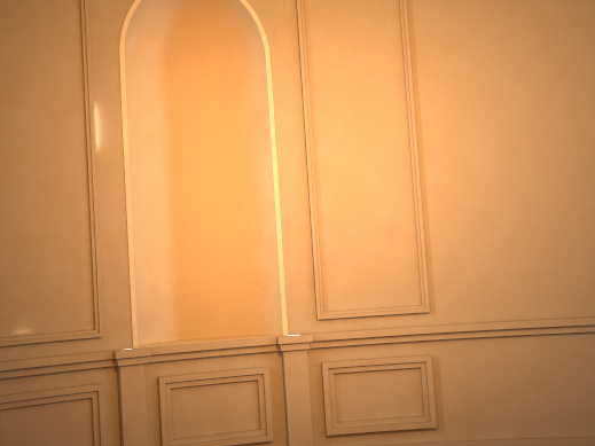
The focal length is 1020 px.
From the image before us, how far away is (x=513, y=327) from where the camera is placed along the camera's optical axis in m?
6.25

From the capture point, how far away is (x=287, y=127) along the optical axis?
6.40 metres

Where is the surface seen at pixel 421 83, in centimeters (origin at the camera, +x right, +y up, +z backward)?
(79, 89, -645)

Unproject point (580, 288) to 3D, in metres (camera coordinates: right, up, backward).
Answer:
(1.72, -0.40, -6.19)

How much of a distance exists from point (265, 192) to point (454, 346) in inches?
60.3

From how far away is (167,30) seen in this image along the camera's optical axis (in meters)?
6.62

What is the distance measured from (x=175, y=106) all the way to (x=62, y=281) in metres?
1.51

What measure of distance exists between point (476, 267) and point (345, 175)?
100 cm

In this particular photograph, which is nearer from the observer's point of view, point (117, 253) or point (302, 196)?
point (117, 253)

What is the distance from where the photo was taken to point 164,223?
6.57m

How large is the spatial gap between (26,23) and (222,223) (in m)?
1.79

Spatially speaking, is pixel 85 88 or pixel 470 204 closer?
pixel 85 88

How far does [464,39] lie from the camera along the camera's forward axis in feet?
21.1

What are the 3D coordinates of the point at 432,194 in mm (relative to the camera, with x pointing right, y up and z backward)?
(855, 182, -6414)

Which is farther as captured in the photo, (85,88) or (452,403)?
(452,403)

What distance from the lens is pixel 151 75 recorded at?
21.6 feet

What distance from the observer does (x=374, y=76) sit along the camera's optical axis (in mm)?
6469

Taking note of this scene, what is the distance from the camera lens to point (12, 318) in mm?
5610

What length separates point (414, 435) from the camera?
20.8 ft

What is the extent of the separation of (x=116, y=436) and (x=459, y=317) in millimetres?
2195

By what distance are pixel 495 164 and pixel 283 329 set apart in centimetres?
168
